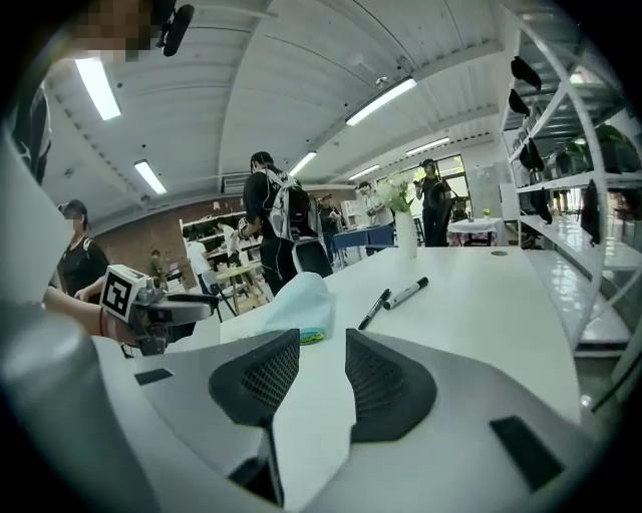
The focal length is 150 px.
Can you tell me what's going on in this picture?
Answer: A gripper's two black jaws reach toward a white table with pens, a folded light blue cloth and a vase, while several people stand around a large bright room with shelves.
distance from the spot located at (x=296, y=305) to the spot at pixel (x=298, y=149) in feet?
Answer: 12
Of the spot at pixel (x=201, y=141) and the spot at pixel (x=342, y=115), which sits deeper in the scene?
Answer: spot at pixel (x=342, y=115)
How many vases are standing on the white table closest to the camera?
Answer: One vase
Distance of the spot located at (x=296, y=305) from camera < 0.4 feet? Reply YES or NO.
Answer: NO
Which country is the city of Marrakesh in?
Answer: Morocco
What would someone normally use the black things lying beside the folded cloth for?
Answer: Writing or drawing
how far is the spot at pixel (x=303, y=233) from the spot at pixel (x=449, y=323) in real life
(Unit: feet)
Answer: 3
